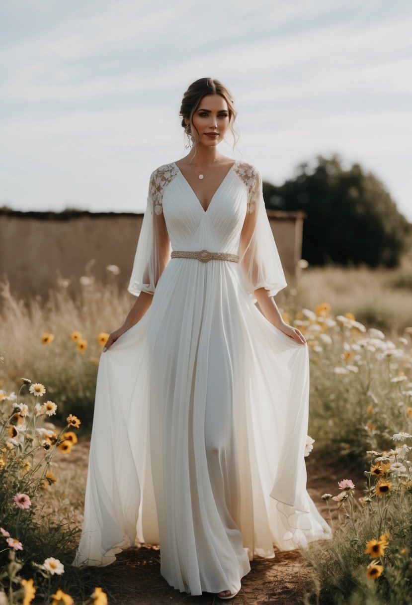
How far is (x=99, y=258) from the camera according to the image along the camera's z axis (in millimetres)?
11102

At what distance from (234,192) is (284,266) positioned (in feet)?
28.7

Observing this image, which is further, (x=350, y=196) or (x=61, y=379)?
(x=350, y=196)

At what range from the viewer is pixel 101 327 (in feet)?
24.2

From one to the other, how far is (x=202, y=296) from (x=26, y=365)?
4.14 meters

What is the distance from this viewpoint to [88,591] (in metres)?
3.15

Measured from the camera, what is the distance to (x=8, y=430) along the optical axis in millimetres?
3494

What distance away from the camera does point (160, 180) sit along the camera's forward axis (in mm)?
3561

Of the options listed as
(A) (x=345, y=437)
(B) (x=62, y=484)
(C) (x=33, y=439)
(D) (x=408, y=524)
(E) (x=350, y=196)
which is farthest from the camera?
(E) (x=350, y=196)

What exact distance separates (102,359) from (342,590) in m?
1.64

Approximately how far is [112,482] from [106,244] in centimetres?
794

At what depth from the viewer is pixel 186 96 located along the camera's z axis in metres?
3.49

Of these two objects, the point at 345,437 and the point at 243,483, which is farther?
the point at 345,437

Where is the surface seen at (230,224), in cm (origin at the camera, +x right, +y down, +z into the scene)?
(12, -40, 338)

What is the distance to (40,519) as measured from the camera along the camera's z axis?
3.79 m

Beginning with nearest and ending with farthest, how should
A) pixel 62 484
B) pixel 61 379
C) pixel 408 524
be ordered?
pixel 408 524, pixel 62 484, pixel 61 379

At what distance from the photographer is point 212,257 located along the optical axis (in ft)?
11.1

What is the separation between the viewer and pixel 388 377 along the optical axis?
510 cm

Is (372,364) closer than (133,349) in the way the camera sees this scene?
No

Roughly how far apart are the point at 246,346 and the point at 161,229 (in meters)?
0.81

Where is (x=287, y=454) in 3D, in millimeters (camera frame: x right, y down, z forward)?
(411, 770, 3385)

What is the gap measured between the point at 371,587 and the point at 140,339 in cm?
180

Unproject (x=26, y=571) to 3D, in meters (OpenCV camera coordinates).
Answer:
(-0.83, 1.25, 3.10)
